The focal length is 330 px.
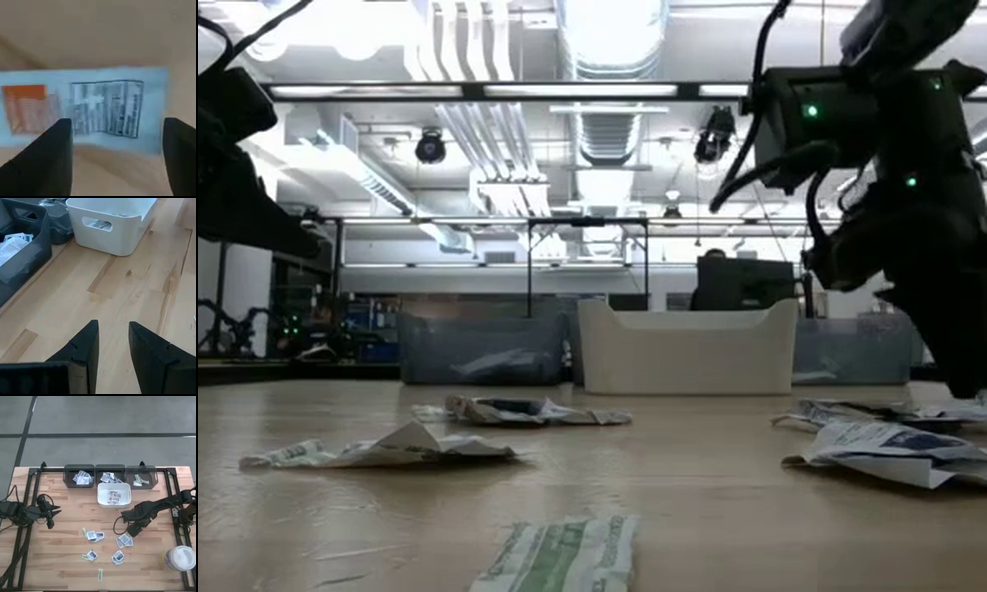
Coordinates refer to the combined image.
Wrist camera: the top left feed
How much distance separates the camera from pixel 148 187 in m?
0.142

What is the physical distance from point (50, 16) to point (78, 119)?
0.126ft

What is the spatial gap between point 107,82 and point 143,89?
0.043 ft

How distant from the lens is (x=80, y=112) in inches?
4.62

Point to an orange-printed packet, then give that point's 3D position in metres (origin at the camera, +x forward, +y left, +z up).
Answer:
(72,106), at (0.116, 0.009, -0.003)

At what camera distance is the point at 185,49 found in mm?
108

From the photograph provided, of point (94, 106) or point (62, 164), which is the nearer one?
point (62, 164)

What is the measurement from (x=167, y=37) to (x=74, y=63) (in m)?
0.031

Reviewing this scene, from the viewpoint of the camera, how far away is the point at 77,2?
0.099m

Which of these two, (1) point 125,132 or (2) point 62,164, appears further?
(1) point 125,132

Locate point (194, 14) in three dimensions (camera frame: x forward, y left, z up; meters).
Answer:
(0.102, -0.030, 0.026)

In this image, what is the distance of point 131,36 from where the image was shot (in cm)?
10.5

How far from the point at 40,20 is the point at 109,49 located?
0.024 metres

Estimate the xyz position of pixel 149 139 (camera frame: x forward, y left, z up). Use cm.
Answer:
(12.6, -1.9, -1.6)

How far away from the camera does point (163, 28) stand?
104mm

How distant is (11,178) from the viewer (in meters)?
0.067

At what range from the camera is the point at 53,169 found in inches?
2.89
